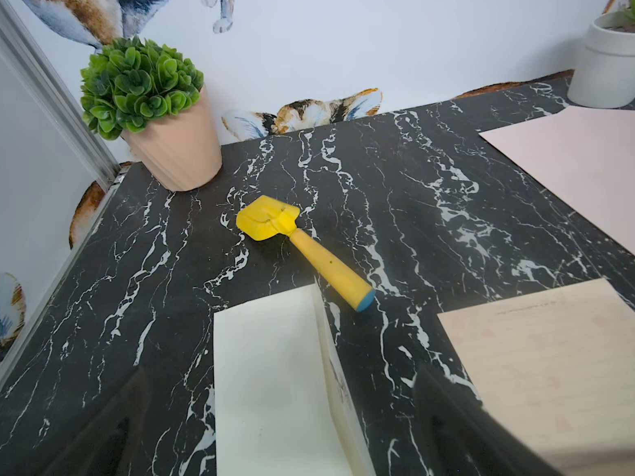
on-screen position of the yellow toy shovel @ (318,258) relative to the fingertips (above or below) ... above
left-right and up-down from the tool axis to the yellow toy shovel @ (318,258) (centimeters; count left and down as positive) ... [-3.6, 6.3]
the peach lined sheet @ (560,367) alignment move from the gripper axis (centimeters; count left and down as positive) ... [-20.4, 9.0]
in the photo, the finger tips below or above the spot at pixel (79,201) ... below
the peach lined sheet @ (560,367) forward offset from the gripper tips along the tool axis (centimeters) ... 7.2
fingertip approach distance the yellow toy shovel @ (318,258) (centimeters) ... 16.8
